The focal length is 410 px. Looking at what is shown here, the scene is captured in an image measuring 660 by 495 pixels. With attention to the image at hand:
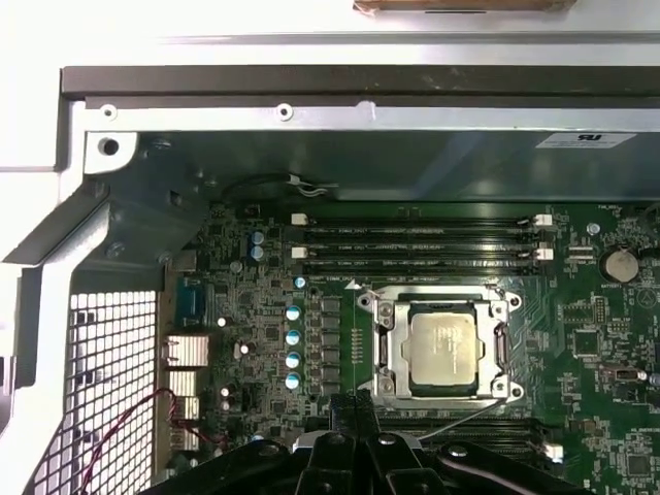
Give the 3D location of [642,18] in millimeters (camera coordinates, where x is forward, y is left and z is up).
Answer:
(290, -225, 167)

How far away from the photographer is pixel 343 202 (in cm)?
25.7

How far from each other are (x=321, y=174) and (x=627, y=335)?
0.22m

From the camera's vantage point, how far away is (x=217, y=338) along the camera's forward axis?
0.25m

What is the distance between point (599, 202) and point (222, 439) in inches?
11.07

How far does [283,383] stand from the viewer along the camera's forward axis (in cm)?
25.5

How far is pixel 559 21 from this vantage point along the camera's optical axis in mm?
291

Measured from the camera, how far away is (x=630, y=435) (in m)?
0.25

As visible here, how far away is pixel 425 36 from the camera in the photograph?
0.958 feet

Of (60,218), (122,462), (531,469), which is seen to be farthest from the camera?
(122,462)

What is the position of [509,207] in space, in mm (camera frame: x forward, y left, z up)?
(259, -116, 28)

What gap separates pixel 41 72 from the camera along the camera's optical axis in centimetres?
11.4

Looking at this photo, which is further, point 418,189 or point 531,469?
point 418,189

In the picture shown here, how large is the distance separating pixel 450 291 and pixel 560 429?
10.9 cm

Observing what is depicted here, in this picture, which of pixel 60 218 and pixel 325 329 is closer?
pixel 60 218

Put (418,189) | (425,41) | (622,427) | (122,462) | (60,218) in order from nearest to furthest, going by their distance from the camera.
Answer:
(60,218) < (122,462) < (418,189) < (622,427) < (425,41)

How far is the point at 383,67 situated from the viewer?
0.371ft

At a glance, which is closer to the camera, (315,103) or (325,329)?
(315,103)

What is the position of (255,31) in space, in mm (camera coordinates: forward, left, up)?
(292, 52, 159)

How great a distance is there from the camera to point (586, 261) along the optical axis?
0.26 meters

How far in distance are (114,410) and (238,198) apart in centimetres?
12.8

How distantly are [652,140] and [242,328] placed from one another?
0.22 meters

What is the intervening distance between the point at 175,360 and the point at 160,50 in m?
0.22
